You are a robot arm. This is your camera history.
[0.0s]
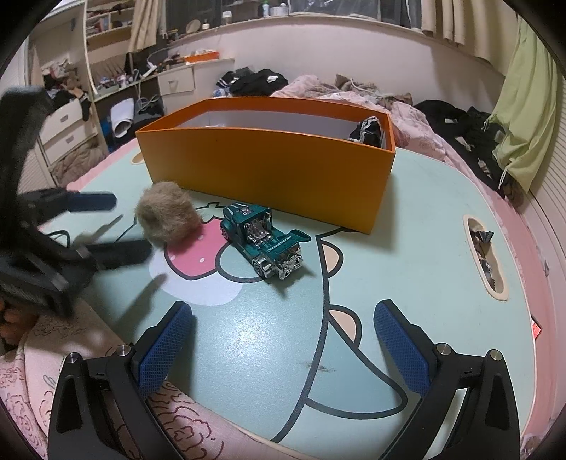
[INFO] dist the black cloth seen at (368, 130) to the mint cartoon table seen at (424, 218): 3.9 inches
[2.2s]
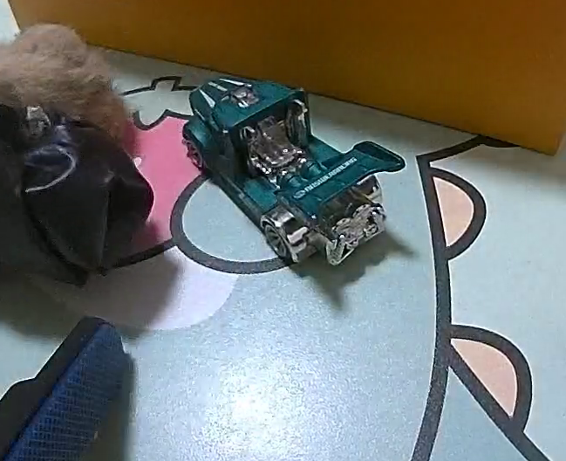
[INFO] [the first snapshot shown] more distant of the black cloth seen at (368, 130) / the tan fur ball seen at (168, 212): the black cloth
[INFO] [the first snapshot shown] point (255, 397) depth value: 3.3 inches
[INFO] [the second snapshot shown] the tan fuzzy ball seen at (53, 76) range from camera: 6.0 inches
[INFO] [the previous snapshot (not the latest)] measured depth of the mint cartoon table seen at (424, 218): 6.8 inches
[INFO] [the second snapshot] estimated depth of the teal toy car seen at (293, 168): 5.3 inches
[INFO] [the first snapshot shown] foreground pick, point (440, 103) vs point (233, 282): point (233, 282)
